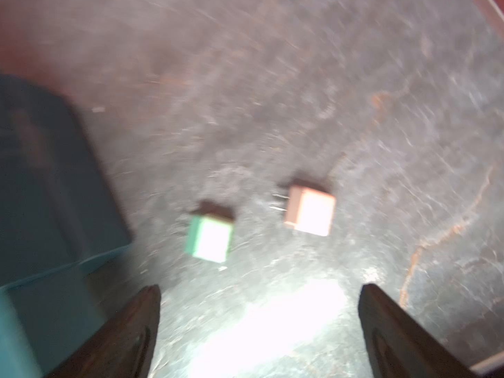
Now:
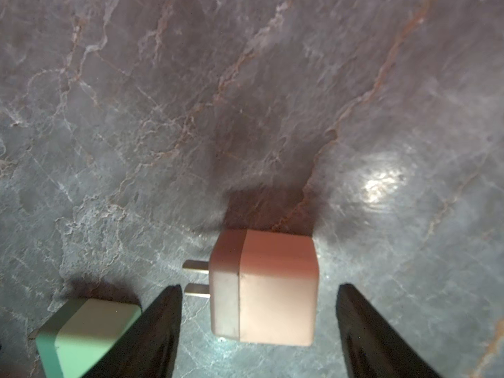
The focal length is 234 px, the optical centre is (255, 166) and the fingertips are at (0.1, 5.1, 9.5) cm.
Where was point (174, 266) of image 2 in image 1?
[261, 202]
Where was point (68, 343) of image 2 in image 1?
[210, 220]
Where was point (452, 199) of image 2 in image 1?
[388, 189]
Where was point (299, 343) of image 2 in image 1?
[322, 233]
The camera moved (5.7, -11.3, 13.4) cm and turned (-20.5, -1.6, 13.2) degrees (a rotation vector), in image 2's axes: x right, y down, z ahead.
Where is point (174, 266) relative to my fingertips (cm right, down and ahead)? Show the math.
In image 1: (261, 202)
Lens distortion: small
With the camera's turn undone = (261, 202) rotated by (20.5, 1.6, -13.2) degrees = (266, 115)
Disparity in y = 115 - 266 = -151 px
Pixels from centre = 115 - 166 = -51 px
Depth = (focal length * move down - pixels from centre * move ahead) / disparity = (234 * (-11.3) - (-51) * 13.4) / (-151) = (-2644.2 - (-683.4)) / (-151) = -1960.8 / (-151) = 13.0 cm
Right of the camera: about -4.5 cm
Down from the camera: about 5.2 cm
From the fingertips = (right, down, depth) - fingertips = (-4.5, 5.2, 13.0) - (0.1, 5.1, 9.5) = (-4.6, 0.1, 3.5) cm
Between the fingers? no
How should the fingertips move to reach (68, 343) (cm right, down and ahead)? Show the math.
In image 1: (210, 220)
Lens distortion: small
With the camera's turn undone = (210, 220) rotated by (20.5, 1.6, -13.2) degrees = (221, 144)
Disparity in y = 144 - 343 = -199 px
Pixels from centre = 144 - 166 = -22 px
Depth = (focal length * move down - pixels from centre * move ahead) / disparity = (234 * (-11.3) - (-22) * 13.4) / (-199) = (-2644.2 - (-294.8)) / (-199) = -2349.4 / (-199) = 11.8 cm
Right of the camera: about -9.5 cm
Down from the camera: about 8.3 cm
From the fingertips = (right, down, depth) - fingertips = (-9.5, 8.3, 11.8) - (0.1, 5.1, 9.5) = (-9.6, 3.2, 2.3) cm
Between the fingers? no
